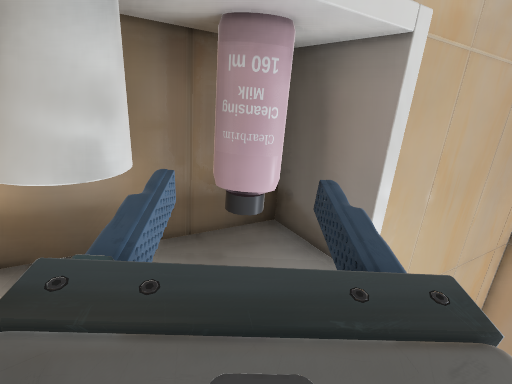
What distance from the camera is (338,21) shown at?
19.9 cm

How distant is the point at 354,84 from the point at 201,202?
7.54 inches

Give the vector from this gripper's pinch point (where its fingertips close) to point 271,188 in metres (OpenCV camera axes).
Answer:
(0.018, -0.002, 0.075)

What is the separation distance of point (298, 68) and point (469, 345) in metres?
0.303

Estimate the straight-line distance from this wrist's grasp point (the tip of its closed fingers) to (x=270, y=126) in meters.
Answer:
0.075

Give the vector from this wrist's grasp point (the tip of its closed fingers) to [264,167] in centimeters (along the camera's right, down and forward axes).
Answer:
(1.2, -1.8, 6.4)

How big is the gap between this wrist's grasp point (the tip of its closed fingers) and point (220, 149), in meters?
0.076

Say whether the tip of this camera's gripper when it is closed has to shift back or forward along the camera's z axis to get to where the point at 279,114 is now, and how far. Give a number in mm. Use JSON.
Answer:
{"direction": "forward", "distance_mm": 55}

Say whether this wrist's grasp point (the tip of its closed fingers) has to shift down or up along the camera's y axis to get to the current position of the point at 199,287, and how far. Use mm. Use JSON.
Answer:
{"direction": "down", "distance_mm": 24}

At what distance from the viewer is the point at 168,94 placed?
0.878ft

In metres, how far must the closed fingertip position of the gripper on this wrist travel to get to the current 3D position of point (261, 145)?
0.068

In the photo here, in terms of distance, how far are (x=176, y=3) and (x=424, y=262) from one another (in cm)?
71.2

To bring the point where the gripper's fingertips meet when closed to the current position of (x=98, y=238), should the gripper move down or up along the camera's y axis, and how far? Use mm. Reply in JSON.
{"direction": "down", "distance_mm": 17}

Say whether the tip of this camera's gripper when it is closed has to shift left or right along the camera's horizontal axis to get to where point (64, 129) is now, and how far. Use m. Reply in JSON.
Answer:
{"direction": "left", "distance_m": 0.087}

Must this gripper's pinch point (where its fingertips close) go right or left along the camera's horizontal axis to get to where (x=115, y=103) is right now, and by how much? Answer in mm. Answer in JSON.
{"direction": "left", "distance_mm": 72}

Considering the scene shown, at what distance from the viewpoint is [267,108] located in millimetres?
213

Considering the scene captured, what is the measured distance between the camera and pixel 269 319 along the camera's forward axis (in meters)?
0.063

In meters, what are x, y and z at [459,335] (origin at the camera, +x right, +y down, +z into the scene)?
(0.045, 0.031, 0.064)

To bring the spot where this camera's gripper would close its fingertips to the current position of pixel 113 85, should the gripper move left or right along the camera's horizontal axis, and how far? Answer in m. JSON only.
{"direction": "left", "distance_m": 0.072}

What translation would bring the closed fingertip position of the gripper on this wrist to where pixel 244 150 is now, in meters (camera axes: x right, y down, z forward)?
(-0.004, -0.031, 0.058)
